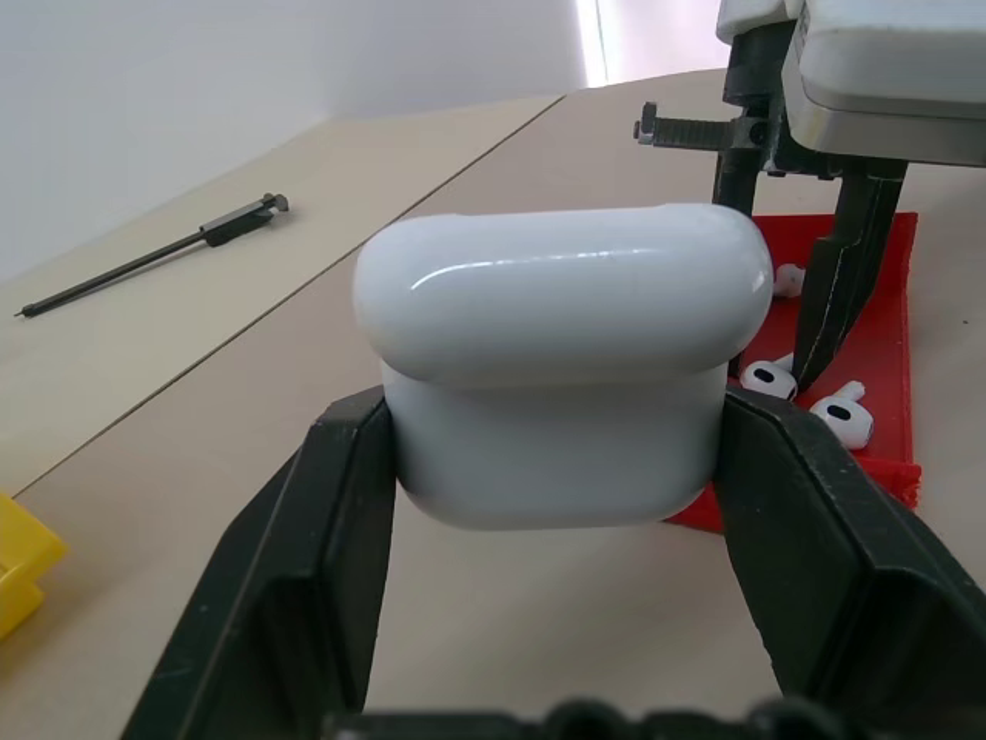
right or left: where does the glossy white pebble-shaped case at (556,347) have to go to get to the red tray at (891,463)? right
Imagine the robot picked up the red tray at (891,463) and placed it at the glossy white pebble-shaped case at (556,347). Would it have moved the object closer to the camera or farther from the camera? closer
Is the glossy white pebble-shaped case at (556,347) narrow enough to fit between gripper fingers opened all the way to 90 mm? yes
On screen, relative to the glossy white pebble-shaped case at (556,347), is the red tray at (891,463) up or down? down
